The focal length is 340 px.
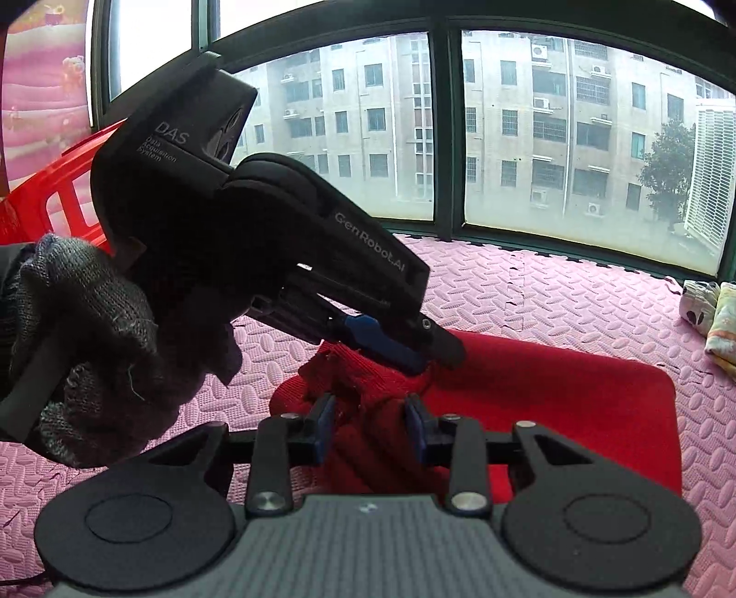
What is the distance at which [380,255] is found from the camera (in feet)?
0.403

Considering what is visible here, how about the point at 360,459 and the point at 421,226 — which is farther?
the point at 421,226

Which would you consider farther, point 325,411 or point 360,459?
point 360,459

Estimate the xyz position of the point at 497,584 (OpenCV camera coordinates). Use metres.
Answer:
(0.019, 0.038, 0.035)

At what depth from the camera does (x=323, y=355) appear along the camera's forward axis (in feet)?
0.626

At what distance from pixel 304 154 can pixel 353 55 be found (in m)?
0.247

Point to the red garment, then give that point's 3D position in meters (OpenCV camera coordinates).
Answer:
(575,405), at (0.117, 0.049, 0.163)

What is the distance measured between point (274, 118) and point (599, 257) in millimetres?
723

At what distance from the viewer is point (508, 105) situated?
1.514 feet

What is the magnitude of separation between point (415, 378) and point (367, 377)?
0.037 meters

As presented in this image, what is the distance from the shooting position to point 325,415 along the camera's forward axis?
0.358ft

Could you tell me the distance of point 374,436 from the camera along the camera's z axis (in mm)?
155

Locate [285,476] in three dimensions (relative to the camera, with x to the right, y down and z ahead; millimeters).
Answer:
(-17, 33, 64)

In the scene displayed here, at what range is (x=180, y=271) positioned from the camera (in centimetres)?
12.3

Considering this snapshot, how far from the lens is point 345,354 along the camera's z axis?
0.178 meters

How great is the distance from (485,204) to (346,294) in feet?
1.733

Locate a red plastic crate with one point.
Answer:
(65, 193)

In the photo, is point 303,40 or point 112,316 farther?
point 303,40

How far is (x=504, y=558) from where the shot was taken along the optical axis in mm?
40
